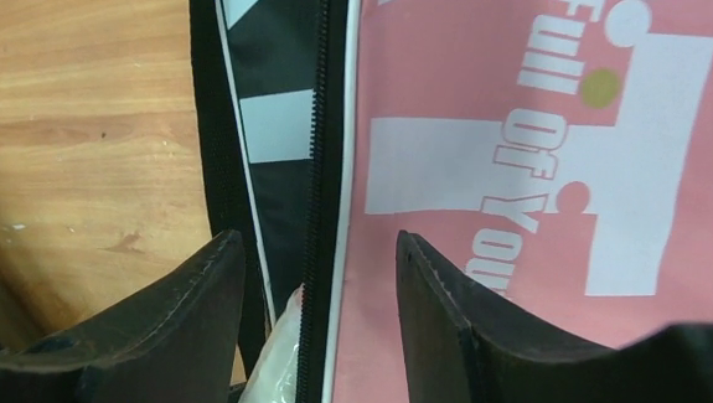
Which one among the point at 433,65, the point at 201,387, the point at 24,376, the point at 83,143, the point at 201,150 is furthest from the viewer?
the point at 83,143

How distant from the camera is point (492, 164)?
183 millimetres

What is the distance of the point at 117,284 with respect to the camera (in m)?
0.290

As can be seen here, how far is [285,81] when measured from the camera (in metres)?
0.212

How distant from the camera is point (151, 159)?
0.265 meters

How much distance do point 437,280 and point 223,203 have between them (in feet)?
0.533

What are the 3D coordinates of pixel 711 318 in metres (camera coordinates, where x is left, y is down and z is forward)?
(-0.132, 0.043, 0.209)

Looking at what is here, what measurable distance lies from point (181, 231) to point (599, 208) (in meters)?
0.193

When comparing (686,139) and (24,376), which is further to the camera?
(686,139)

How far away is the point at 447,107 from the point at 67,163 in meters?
0.214

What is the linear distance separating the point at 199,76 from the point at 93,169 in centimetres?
8.7

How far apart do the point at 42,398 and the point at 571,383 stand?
4.7 cm

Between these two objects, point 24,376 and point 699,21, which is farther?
point 699,21

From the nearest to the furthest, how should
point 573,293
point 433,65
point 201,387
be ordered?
point 201,387, point 433,65, point 573,293

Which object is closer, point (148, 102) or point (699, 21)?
point (699, 21)

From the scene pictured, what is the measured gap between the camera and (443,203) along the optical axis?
0.606 feet

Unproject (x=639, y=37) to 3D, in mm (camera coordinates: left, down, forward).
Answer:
(-90, -52, 173)

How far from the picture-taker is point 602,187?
189 millimetres

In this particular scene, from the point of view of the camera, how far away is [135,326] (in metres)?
0.080

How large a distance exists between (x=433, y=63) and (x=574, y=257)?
0.088 meters

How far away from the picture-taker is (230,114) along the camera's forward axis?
0.743 ft

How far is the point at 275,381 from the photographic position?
187 mm

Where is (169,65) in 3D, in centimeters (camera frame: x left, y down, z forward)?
(9.1, -6.6, 25.0)
